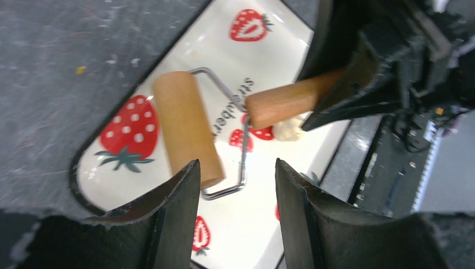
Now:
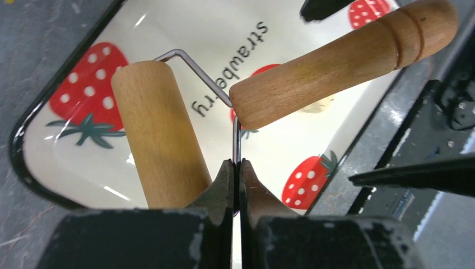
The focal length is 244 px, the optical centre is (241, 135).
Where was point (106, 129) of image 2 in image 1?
[136, 157]
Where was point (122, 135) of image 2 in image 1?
[147, 162]
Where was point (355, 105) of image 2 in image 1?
[326, 135]
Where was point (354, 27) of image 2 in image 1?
hidden
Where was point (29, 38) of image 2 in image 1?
[89, 95]
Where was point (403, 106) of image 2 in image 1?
[366, 135]
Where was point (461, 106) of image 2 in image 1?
[412, 133]
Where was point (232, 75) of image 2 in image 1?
[229, 116]
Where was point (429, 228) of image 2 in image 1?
hidden
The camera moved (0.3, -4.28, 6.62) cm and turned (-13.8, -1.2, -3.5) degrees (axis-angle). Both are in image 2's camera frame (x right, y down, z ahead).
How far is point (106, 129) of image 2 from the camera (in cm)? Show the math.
Same point in image 1: (136, 157)
Lens distortion: small
With the camera's turn undone = (136, 157) rotated by (13.8, 1.2, 3.5) degrees = (142, 92)
Disparity in y = 92 − 129 = -37 px
Pixels from centre = 92 − 135 = -43 px
Depth = (focal length × move down − pixels from centre × move ahead) / disparity = (244 × (-4.28) − (-43) × 6.62) / (-37) = (-1044.32 − (-284.66)) / (-37) = -759.66 / (-37) = 20.5 cm
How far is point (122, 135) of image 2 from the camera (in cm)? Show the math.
Same point in image 1: (147, 162)
Lens distortion: small
With the camera's turn undone = (147, 162) rotated by (13.8, 1.2, 3.5) degrees = (153, 97)
Disparity in y = 97 − 135 = -38 px
Pixels from centre = 97 − 135 = -38 px
Depth = (focal length × move down − pixels from centre × move ahead) / disparity = (244 × (-4.28) − (-38) × 6.62) / (-38) = (-1044.32 − (-251.56)) / (-38) = -792.76 / (-38) = 20.9 cm
